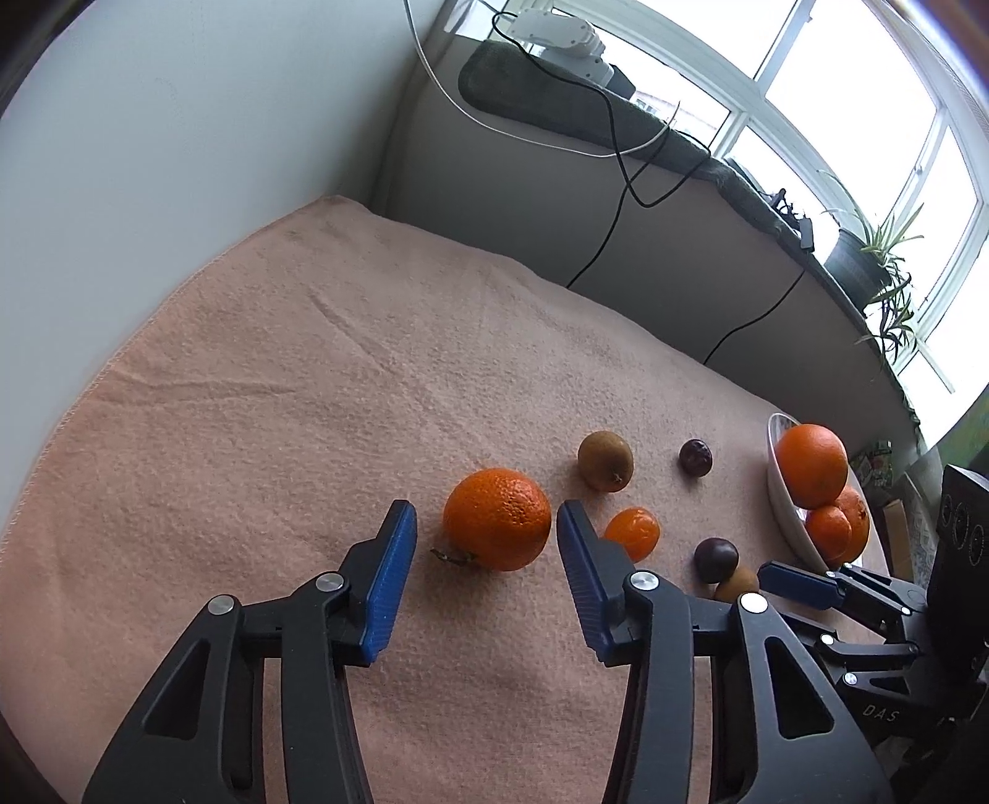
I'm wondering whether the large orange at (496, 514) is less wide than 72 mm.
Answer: yes
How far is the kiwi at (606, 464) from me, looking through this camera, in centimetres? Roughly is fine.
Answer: 17 cm
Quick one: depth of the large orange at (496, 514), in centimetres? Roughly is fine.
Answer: 11 cm
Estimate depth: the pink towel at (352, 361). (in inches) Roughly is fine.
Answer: 7 in
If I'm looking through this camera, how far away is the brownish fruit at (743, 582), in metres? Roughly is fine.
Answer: 0.15 m
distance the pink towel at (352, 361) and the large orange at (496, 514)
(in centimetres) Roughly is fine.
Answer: 10 cm
